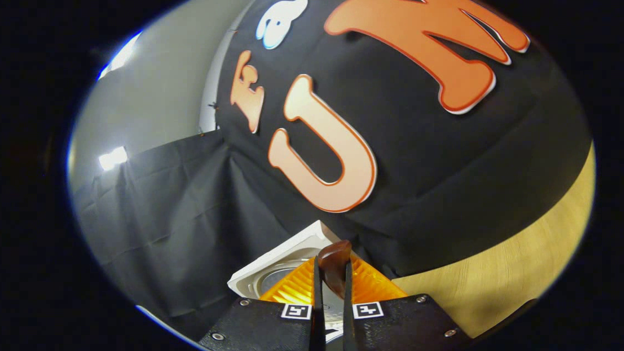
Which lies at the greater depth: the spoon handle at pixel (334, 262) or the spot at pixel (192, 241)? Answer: My answer is the spot at pixel (192, 241).
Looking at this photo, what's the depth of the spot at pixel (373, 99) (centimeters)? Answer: Somewhere near 26 cm.
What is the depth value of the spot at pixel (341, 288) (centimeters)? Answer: Somewhere near 11 cm.
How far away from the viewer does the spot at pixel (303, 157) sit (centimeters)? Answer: The camera is 45 cm from the spot at pixel (303, 157).
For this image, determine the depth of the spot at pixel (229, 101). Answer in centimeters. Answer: Around 67 cm.
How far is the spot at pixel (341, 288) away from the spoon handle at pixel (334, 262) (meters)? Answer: 0.03 m
